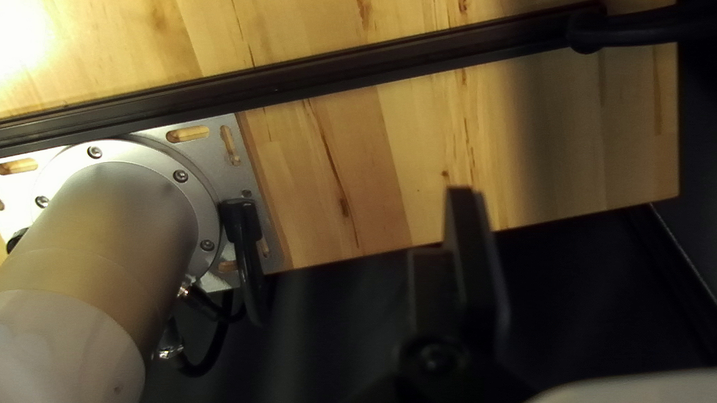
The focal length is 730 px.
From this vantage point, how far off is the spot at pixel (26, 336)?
33.9 centimetres
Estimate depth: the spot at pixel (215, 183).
50.7 centimetres
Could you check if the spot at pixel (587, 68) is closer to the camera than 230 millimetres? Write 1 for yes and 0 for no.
0
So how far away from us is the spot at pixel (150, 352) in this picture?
38.5 centimetres
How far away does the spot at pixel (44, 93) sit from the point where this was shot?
48.0 centimetres
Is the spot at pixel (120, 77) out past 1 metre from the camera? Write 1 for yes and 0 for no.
0
